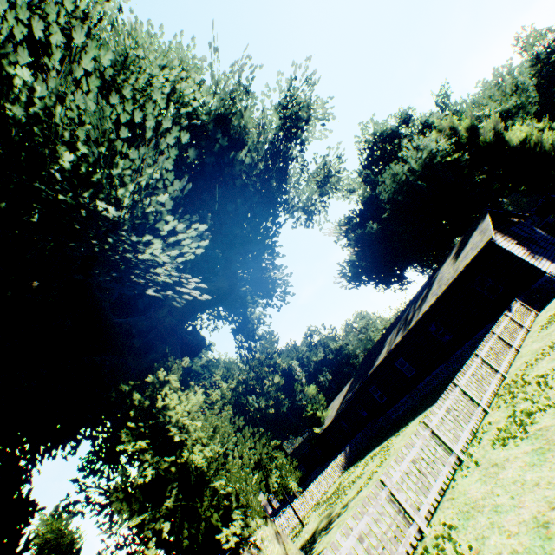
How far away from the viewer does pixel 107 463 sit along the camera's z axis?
19.8m

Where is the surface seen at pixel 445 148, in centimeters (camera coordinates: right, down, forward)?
(1750, -1343, 2894)

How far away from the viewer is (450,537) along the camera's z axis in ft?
17.5

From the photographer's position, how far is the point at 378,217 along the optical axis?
1357 inches

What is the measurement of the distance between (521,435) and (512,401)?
2.46m

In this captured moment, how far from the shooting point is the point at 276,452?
860 inches

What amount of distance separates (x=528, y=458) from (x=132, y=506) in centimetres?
840

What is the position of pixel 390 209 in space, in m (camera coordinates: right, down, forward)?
(14.38, -8.65, 35.25)

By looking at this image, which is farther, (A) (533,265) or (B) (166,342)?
(A) (533,265)

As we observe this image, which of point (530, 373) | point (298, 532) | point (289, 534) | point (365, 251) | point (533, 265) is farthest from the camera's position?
point (365, 251)

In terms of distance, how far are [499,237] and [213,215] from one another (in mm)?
19385

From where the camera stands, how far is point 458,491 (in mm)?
6633

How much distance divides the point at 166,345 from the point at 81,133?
1004 cm

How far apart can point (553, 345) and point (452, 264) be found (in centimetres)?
1281

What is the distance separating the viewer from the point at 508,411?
8.07m

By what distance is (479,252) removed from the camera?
57.4ft

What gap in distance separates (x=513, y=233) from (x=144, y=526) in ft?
86.9

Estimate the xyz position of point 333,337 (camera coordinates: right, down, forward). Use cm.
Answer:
(1194, 1286, 5922)

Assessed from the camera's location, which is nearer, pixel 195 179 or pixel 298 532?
pixel 298 532

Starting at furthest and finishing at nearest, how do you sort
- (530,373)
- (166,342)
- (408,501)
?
(166,342)
(530,373)
(408,501)

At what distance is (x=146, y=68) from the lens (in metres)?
13.5

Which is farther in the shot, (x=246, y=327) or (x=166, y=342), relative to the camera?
(x=246, y=327)

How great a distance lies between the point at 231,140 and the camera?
21.4 meters
